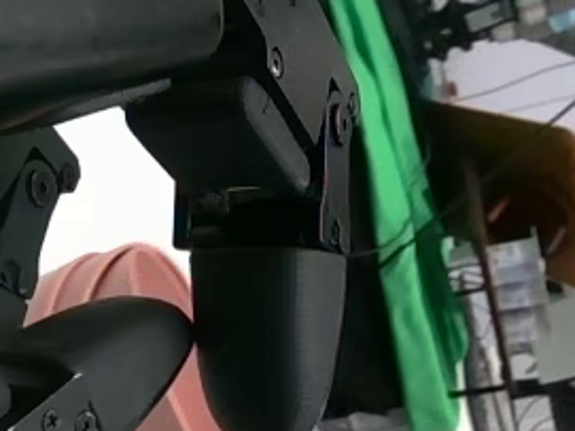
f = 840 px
| the surface at (368,359) camera range | 117.5 centimetres |
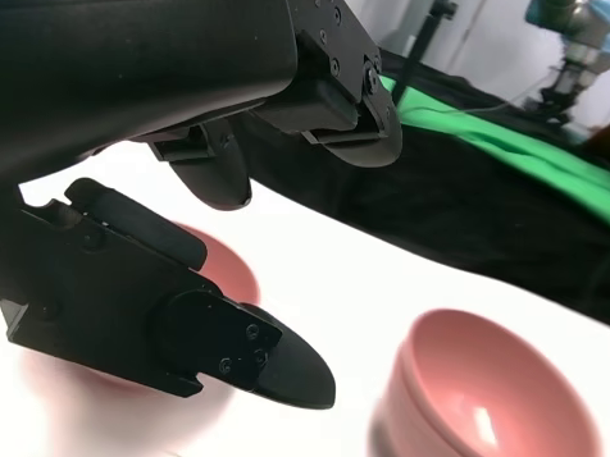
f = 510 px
| the surface at (478,177) camera range | 93.8 centimetres |
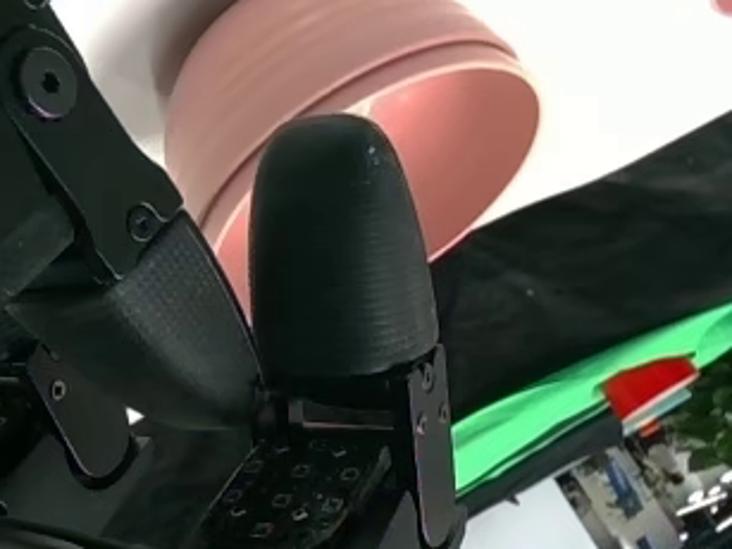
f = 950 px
| the surface at (547,223) camera range | 94.5 centimetres |
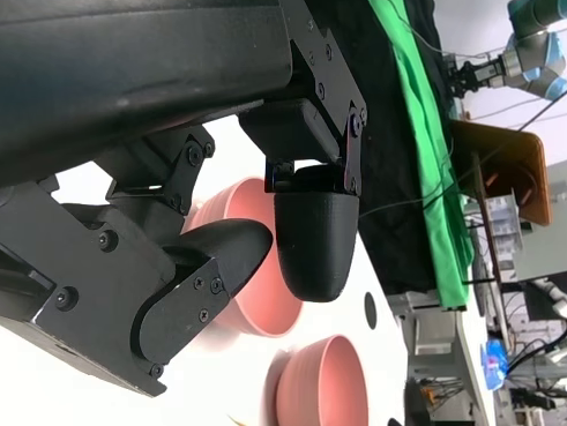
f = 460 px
| the surface at (388,390) camera range | 72.1 centimetres |
